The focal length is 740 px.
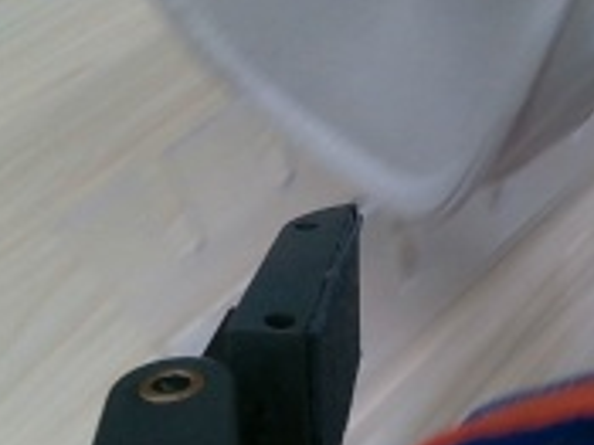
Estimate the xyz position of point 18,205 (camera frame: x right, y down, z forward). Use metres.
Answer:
(-0.113, -0.006, 0.337)

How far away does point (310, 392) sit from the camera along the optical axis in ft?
0.265

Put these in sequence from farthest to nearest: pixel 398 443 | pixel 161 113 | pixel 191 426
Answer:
pixel 161 113 > pixel 398 443 > pixel 191 426

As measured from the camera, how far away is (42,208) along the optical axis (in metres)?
0.332

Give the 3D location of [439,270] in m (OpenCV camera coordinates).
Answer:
(0.046, 0.015, 0.232)

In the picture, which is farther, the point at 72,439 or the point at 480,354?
the point at 72,439

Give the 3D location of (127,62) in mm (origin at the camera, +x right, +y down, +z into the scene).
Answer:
(-80, -77, 389)

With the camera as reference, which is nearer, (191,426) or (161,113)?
(191,426)

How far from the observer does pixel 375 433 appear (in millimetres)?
223

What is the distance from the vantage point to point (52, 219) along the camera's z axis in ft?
1.070

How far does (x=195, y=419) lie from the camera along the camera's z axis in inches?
2.79

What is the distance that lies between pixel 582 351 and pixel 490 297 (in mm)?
37

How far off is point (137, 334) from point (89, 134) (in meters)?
0.120

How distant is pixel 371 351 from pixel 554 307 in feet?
0.206

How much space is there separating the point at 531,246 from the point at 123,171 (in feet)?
0.581

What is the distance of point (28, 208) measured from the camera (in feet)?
1.098

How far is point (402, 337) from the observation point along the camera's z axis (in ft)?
0.769

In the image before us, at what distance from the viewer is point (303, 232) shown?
107 mm

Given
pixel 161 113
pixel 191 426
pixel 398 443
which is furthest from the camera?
pixel 161 113

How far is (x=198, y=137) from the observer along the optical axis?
0.778ft

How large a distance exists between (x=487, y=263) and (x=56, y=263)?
16.8cm

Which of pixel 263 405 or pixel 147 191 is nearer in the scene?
pixel 263 405
